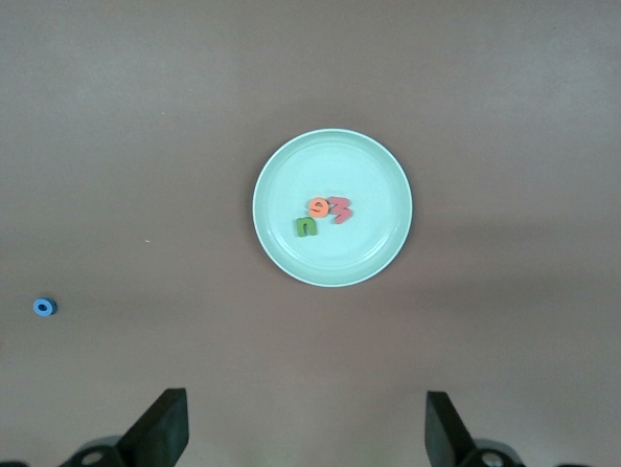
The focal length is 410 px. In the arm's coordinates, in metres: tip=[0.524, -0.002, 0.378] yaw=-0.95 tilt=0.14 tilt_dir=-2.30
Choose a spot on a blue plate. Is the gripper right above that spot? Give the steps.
Blue plate: pixel (328, 164)
Spot straight below the gripper: (317, 226)
Gap right in the image ≈ 0.017 m
Gap up in the image ≈ 0.079 m
Image right, in the arm's axes = (cos(yaw), sin(yaw)) = (cos(-0.95), sin(-0.95)) = (0.582, -0.813)
Image up, in the arm's axes = (-sin(yaw), cos(yaw)) = (0.813, 0.582)
Move = gap right × image right + gap up × image up = 0.017 × (0.582, -0.813) + 0.079 × (0.813, 0.582) = (0.074, 0.032) m
Goal = tip + move = (0.524, -0.002) + (0.074, 0.032) = (0.598, 0.030) m
Distance to move = √(0.074² + 0.032²) = 0.081 m
Lined up (within 0.02 m)? 0.081 ≥ 0.02, so no
